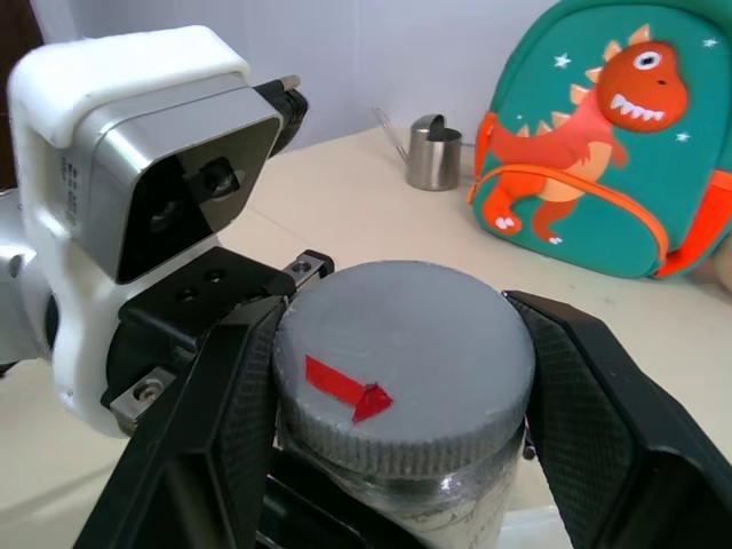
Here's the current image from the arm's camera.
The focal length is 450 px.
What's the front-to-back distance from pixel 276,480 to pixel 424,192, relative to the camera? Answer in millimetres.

550

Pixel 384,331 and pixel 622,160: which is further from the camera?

pixel 622,160

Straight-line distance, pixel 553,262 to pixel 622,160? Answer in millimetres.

121

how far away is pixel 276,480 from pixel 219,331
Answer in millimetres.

39

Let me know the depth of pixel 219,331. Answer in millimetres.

79

